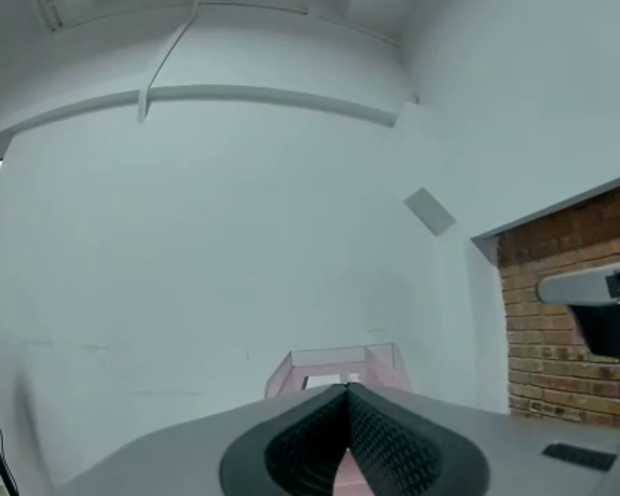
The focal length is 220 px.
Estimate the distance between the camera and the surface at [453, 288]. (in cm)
That's 79.6 cm.

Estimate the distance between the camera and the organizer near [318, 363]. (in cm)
That's 58.5 cm.

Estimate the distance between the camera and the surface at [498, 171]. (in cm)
That's 66.6 cm.

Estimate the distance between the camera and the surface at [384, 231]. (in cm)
That's 89.4 cm.

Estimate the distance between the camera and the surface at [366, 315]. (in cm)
That's 77.0 cm.

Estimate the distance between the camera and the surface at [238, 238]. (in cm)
That's 77.1 cm.

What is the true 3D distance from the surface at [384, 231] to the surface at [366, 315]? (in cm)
Estimated: 35.9 cm.

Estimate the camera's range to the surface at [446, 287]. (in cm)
The surface at [446, 287] sits about 83.5 cm away.

